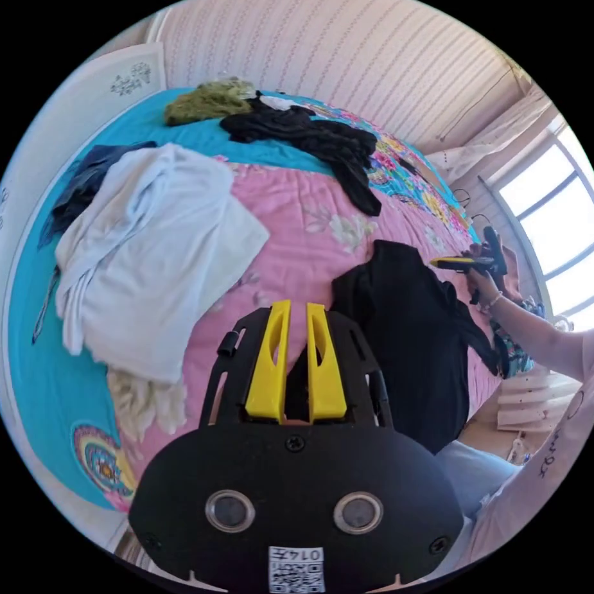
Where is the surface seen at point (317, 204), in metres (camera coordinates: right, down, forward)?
(0.045, -0.207, 0.374)

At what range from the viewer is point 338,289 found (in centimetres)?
30.6

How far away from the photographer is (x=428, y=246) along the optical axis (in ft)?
1.620

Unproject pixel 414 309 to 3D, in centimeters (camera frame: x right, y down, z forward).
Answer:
(26.1, 2.7, 35.1)

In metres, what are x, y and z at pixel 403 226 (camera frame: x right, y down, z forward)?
(0.330, -0.222, 0.480)

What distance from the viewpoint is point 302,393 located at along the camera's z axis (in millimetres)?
232

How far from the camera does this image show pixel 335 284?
0.312 metres

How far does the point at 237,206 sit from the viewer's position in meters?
0.279

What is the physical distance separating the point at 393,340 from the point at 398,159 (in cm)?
104.9

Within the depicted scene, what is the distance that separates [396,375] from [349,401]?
301mm

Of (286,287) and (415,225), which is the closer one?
(286,287)

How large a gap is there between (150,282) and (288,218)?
10.30 inches

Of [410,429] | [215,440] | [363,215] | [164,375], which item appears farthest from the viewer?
[363,215]

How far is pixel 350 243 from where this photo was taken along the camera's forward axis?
36.6 centimetres

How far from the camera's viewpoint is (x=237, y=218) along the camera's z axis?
0.264 metres

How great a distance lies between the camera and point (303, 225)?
33.8 cm

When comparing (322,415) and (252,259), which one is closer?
(322,415)

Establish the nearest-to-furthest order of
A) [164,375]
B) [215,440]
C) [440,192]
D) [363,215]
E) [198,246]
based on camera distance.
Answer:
[215,440] < [164,375] < [198,246] < [363,215] < [440,192]

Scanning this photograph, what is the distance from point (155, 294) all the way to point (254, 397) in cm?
17.3

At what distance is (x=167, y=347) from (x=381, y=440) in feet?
0.644

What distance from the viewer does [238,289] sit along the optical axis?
0.259 m

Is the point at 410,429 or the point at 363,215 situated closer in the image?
the point at 410,429

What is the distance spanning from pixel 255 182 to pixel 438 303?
542 mm
